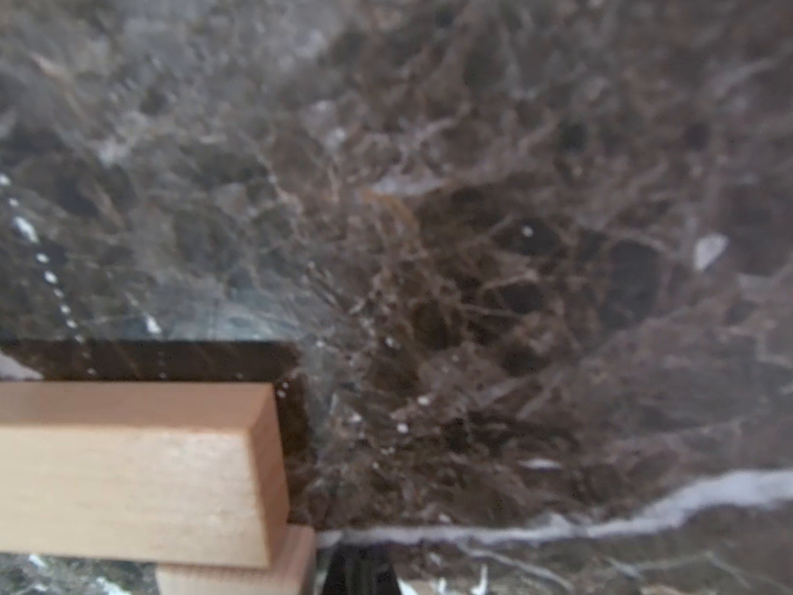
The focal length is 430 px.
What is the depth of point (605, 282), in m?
0.067
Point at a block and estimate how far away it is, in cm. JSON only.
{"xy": [133, 471], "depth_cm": 7.3}
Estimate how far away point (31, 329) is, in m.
0.083
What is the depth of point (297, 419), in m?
0.084
